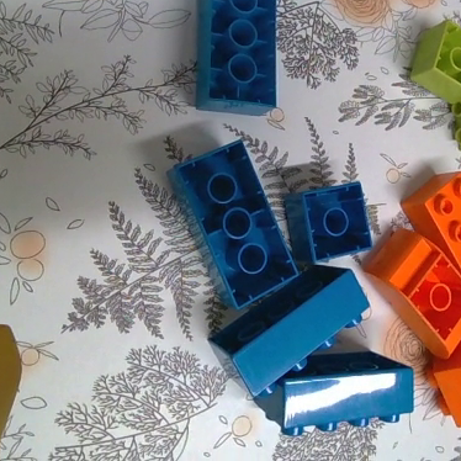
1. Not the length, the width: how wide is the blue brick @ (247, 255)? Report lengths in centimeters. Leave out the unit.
3.3
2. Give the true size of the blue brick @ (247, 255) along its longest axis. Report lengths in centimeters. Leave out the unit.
6.3
